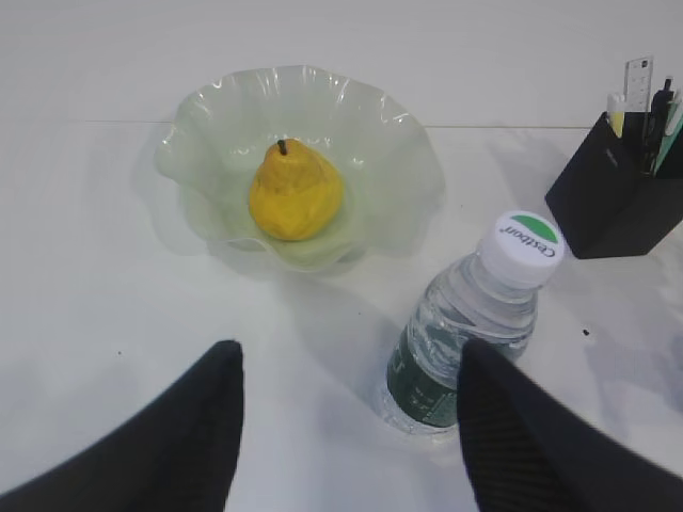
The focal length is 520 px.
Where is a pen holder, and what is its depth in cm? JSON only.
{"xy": [613, 212], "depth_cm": 41.2}
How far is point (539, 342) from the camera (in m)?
0.400
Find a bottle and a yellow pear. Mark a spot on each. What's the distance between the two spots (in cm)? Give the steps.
Bottle: at (482, 298), depth ≈ 24.0 cm
Yellow pear: at (297, 187), depth ≈ 37.0 cm
Offset in the image plane ≈ 11.5 cm
Depth offset = 37.0 - 24.0 = 13.0 cm
Total distance = sqrt(offset in the image plane^2 + depth offset^2) = sqrt(11.5^2 + 13.0^2) = 17.4 cm
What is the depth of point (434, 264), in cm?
43.0
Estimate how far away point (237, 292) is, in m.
0.385
